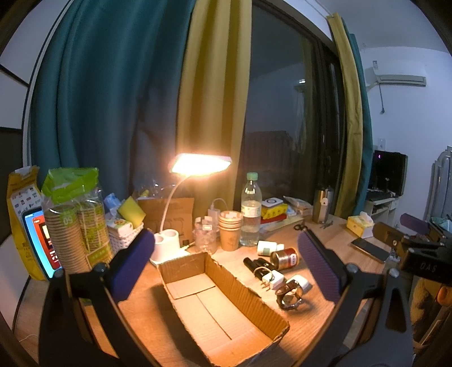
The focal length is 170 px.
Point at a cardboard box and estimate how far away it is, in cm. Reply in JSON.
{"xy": [228, 320], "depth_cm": 24.7}
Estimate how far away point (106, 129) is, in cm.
42.3
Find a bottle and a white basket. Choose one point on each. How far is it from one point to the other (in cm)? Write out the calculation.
Bottle: at (251, 196), depth ~ 49.7 cm
White basket: at (118, 244), depth ~ 31.8 cm
Gap in the image plane ~ 33.0 cm
Depth gap = 49.7 - 31.8 = 17.9 cm
Straight-line distance = sqrt(gap in the image plane**2 + depth gap**2) = sqrt(33.0**2 + 17.9**2) = 37.5 cm
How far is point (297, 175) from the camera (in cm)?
122.4
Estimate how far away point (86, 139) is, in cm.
39.9
